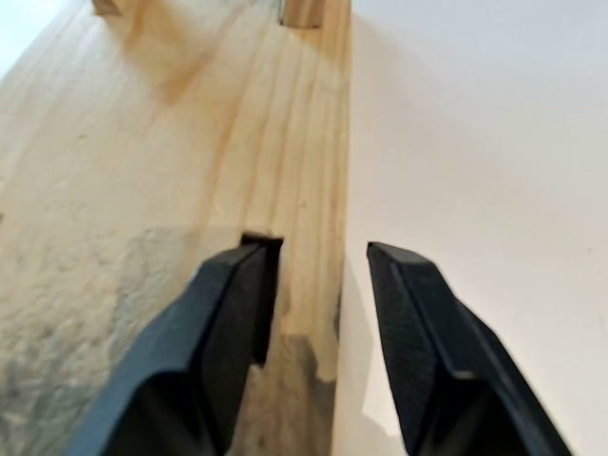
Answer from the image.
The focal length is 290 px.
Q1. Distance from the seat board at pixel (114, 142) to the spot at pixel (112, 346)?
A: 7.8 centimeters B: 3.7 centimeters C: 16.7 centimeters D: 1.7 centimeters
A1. A

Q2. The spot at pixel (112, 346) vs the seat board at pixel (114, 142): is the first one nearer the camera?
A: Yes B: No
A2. A

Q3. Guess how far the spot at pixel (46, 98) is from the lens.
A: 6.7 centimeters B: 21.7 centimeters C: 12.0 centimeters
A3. C

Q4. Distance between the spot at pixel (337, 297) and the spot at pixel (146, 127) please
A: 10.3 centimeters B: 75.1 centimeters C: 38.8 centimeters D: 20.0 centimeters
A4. A

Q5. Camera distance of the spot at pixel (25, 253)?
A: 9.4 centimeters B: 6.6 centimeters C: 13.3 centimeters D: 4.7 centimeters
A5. A

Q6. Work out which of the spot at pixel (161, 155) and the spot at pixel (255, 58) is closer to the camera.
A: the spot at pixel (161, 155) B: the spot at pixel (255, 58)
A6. A

